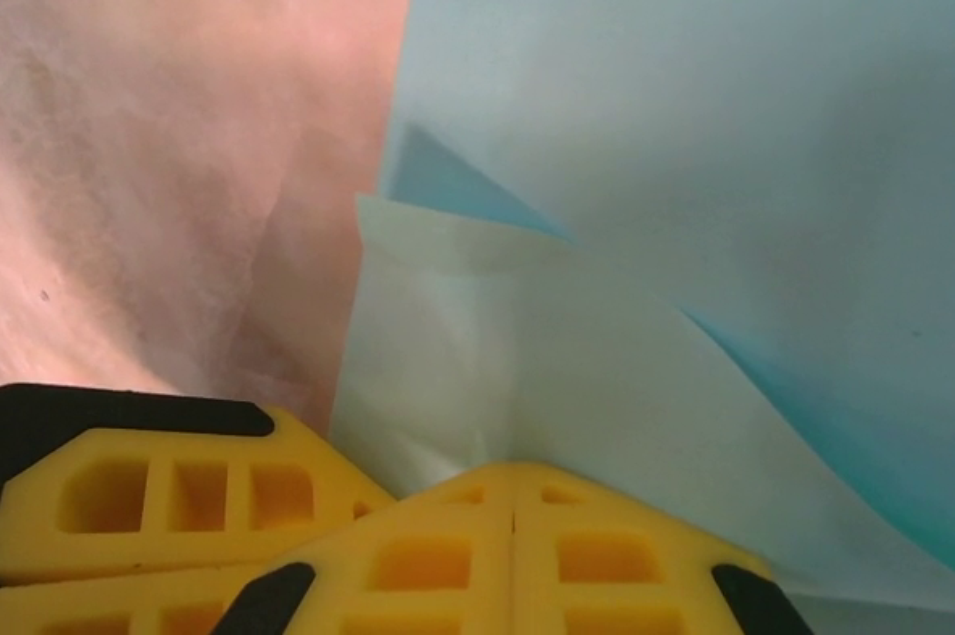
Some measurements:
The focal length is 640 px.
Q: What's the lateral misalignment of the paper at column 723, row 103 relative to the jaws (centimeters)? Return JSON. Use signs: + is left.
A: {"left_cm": -1.9}
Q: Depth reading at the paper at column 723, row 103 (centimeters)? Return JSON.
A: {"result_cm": 6.0}
